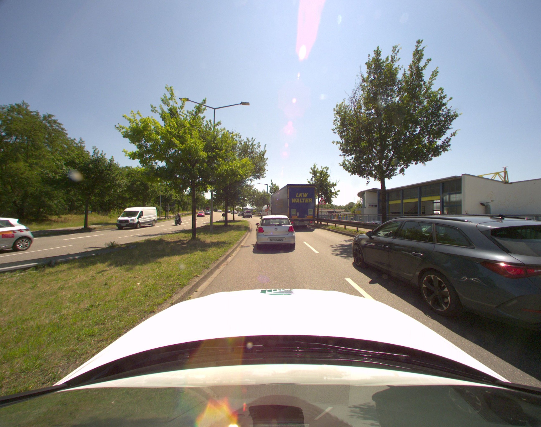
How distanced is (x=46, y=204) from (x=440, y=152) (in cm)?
3775

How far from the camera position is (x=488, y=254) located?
244 cm

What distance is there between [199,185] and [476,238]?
10591mm

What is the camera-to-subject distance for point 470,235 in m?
2.70

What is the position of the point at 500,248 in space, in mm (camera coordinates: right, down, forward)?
(2658, 421, 2382)

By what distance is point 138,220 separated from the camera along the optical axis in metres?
22.8

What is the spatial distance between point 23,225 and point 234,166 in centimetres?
1021

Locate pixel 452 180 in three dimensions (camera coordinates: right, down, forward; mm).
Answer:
(19633, -3518, 22277)

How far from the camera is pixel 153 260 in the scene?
6183 mm

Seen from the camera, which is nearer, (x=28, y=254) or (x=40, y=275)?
(x=40, y=275)

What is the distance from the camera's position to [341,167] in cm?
1327

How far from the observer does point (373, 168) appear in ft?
40.6

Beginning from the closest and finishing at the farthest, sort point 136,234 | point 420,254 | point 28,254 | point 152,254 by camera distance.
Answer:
1. point 420,254
2. point 152,254
3. point 28,254
4. point 136,234

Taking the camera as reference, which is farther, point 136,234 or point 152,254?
point 136,234

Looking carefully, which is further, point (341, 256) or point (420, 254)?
point (341, 256)

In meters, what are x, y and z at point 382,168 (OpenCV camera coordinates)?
(5.57, -2.25, 10.43)

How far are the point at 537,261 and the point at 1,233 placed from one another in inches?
609

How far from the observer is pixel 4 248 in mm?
8529

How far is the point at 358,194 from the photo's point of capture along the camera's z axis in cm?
3957

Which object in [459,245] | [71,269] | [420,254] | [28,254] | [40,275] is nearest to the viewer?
[459,245]

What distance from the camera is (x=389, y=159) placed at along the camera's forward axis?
32.9ft

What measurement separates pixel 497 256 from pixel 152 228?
25859mm

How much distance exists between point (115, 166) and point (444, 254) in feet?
90.5
